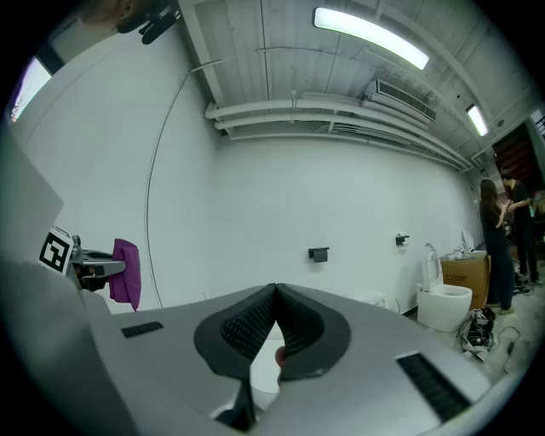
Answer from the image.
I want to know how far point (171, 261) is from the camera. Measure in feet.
2.5 ft
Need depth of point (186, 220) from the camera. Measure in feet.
3.2 ft
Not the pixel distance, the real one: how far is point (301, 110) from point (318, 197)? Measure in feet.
3.6 ft
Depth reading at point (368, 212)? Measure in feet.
4.3 ft
